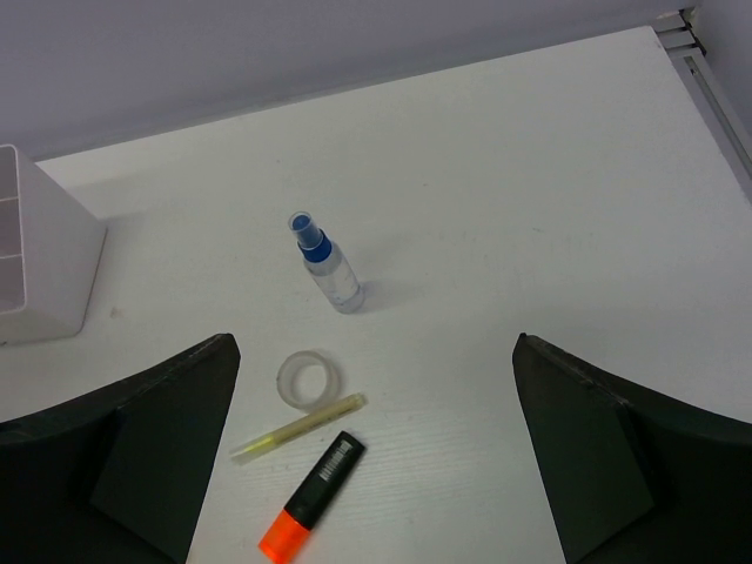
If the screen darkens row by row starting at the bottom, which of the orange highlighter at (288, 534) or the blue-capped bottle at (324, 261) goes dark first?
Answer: the orange highlighter
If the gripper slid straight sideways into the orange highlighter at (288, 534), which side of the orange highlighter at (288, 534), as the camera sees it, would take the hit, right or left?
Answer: right
